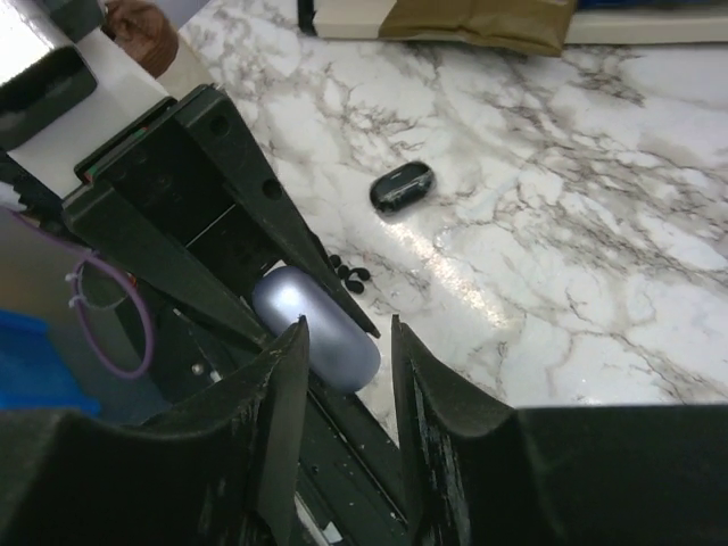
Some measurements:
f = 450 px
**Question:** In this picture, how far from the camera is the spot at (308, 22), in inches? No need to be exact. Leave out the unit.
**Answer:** 21

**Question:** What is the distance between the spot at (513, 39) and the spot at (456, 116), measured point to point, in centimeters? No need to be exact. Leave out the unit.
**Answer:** 9

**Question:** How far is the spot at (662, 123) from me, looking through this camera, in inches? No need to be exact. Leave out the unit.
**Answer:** 16

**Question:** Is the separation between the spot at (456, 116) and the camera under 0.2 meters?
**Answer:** nope

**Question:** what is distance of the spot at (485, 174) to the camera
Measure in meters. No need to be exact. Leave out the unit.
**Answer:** 0.43

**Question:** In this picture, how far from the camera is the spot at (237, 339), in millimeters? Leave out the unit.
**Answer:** 199

